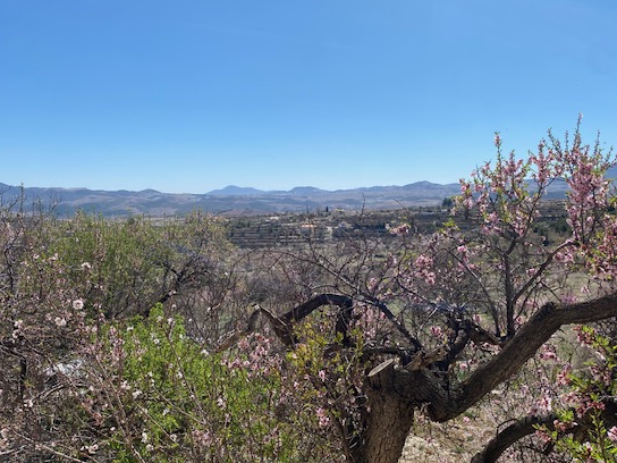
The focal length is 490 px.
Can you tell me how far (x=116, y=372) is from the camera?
19.6ft

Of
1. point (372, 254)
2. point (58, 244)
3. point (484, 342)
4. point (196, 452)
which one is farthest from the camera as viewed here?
point (58, 244)

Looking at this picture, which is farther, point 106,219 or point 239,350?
point 106,219

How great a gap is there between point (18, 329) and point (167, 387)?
7.24ft

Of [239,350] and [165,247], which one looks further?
[165,247]

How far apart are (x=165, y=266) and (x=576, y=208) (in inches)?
611

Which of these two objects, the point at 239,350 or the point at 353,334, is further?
the point at 239,350

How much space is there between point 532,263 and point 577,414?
3.08m

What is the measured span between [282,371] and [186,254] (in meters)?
15.4

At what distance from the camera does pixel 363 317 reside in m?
6.11

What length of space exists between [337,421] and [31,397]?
14.5 feet

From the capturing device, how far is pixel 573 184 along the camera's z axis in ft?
22.6

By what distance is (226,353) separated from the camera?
833 centimetres

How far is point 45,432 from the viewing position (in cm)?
690

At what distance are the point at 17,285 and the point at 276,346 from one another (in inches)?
171

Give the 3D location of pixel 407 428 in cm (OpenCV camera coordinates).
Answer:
(102, 202, 495)

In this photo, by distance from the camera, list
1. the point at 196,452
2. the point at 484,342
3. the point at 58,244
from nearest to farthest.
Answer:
the point at 196,452 < the point at 484,342 < the point at 58,244

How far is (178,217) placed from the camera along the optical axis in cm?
2561

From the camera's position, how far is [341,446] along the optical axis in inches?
204

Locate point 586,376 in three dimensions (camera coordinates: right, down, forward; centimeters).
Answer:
(309, 160, 525)

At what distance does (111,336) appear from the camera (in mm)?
7015

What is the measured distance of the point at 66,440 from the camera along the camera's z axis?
228 inches

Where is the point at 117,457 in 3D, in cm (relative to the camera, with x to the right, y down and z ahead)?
(-226, 268, 585)
